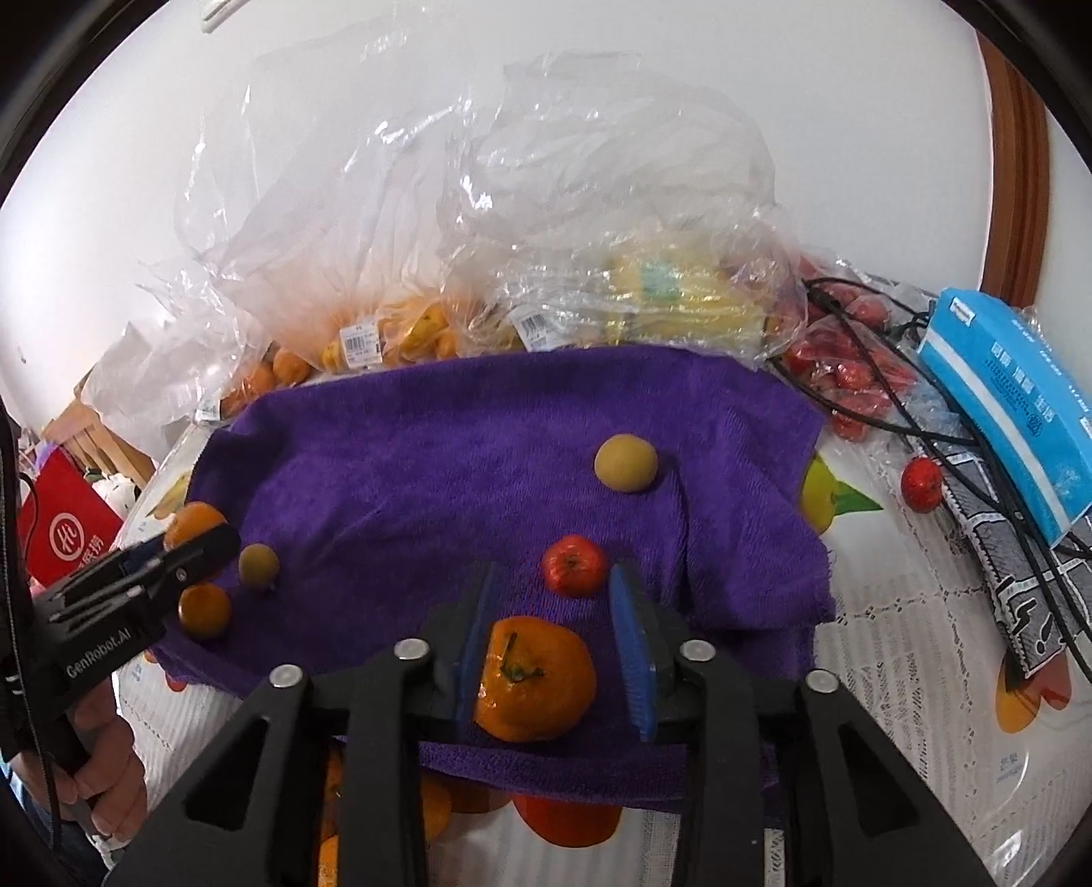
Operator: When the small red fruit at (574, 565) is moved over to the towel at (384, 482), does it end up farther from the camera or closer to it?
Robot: Farther.
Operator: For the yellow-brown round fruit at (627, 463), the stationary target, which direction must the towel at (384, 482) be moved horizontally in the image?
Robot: Right.
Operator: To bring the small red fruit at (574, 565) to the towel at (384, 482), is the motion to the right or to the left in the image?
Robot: Left.
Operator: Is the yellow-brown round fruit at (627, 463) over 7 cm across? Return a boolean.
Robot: False
